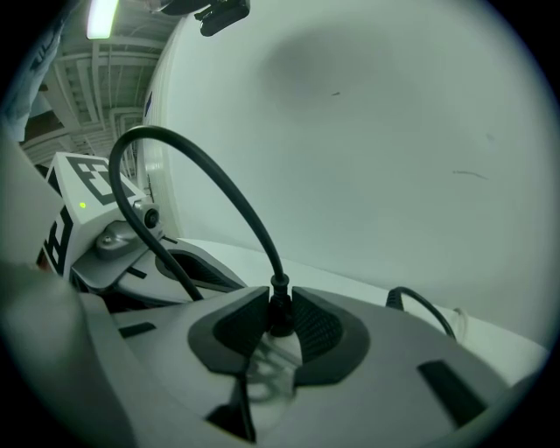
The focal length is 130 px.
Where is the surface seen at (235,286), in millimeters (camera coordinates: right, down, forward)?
(-39, 55, 102)

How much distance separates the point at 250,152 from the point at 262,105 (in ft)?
0.23

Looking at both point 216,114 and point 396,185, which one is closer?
point 396,185

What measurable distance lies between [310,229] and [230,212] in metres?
0.17

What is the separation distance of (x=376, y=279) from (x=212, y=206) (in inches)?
13.45

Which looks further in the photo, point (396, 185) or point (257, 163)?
point (257, 163)

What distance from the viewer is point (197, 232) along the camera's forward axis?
0.39 m

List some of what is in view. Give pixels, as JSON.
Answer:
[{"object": "black cable", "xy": [223, 182]}]

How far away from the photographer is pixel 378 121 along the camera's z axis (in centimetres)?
9.2

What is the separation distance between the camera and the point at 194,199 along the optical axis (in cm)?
33.0

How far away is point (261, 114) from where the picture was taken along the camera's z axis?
0.15 metres

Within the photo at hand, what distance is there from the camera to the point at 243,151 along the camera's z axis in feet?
0.62

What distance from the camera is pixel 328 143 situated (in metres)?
0.13

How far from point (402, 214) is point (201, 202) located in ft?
1.29

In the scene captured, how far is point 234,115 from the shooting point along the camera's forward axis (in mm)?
174

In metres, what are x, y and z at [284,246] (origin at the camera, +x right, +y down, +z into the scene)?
(0.005, 0.039, 0.209)

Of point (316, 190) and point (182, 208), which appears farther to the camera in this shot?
point (182, 208)

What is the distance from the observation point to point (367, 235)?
13.8cm
